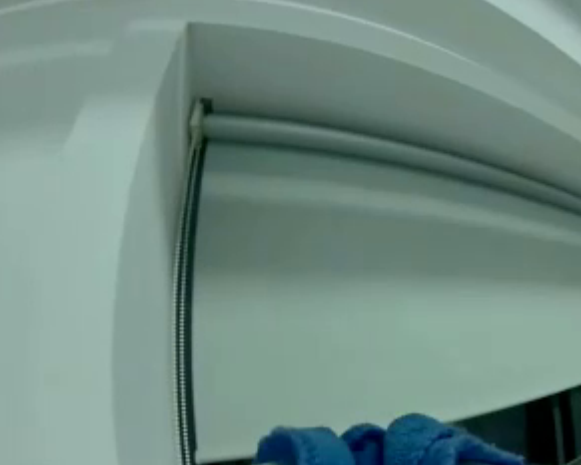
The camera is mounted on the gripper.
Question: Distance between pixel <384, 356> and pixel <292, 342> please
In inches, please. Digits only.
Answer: 7

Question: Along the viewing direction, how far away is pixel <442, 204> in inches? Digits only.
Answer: 26

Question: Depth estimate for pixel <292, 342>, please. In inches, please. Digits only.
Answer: 19

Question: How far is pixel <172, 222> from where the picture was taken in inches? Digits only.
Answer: 20

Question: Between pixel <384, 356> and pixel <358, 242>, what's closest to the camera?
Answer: pixel <384, 356>

